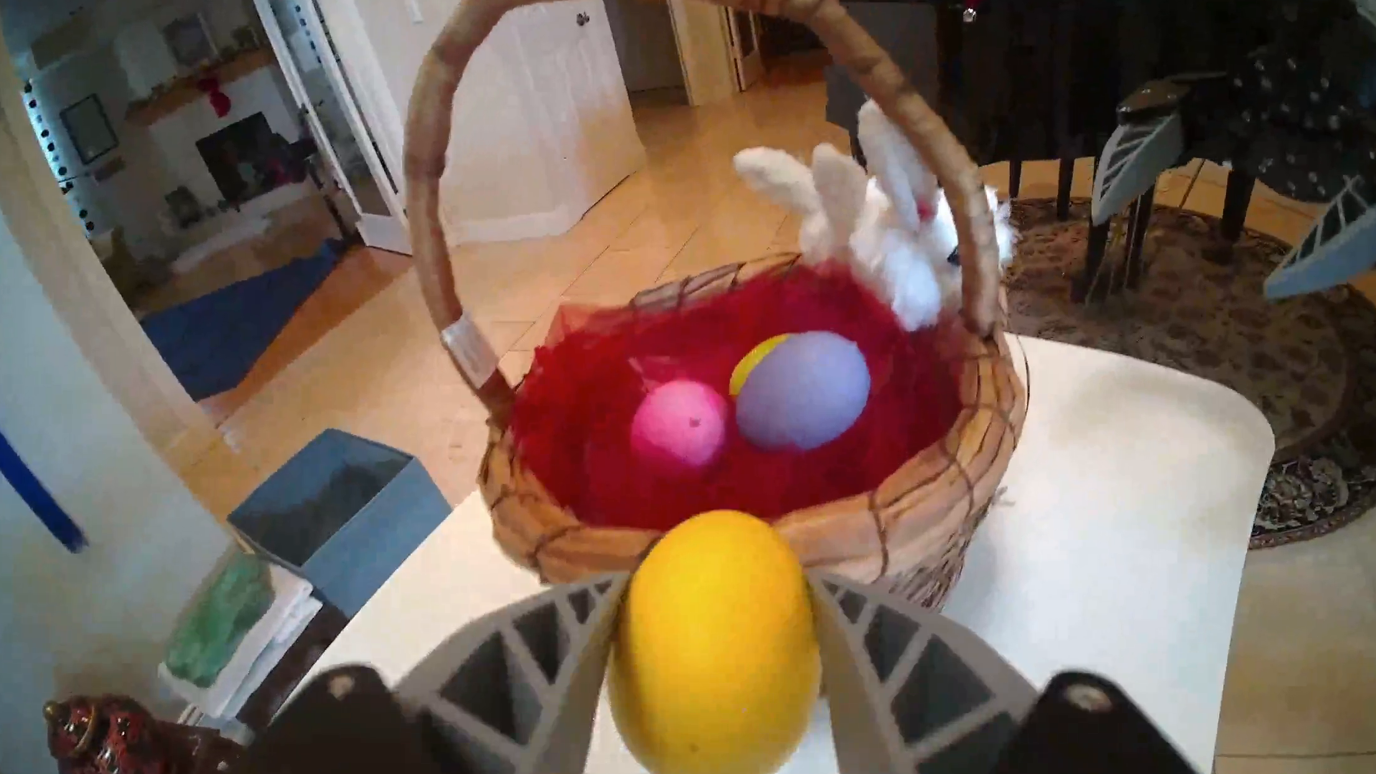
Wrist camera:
(1) Looking through the camera, how would the yellow egg at (x=716, y=652) have to move, left/right, up/down and forward/back, to end up at the lavender plastic egg at (x=805, y=395)? Round it.
Solution: right: 0.03 metres, up: 0.05 metres, forward: 0.10 metres
(2) Looking at the gripper camera image, is the lavender plastic egg at (x=805, y=395) narrower than 0.02 metres?
Solution: nope
